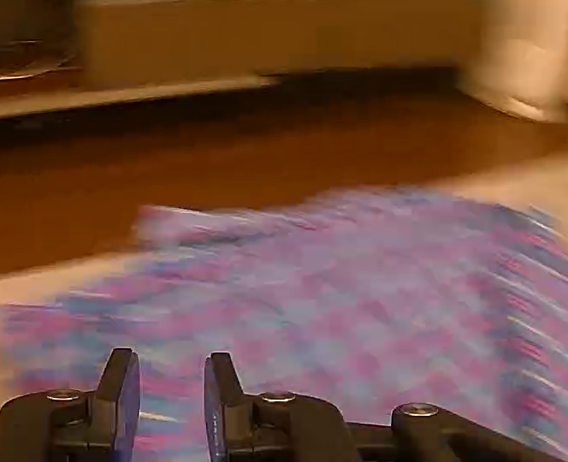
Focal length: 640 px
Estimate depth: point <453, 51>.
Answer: roughly 64.9 in
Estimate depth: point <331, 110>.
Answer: roughly 66.8 in
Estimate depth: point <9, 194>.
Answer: roughly 47.7 in
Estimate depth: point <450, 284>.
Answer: roughly 13.8 in
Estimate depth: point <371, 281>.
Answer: roughly 13.5 in
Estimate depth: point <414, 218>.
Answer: roughly 15.6 in
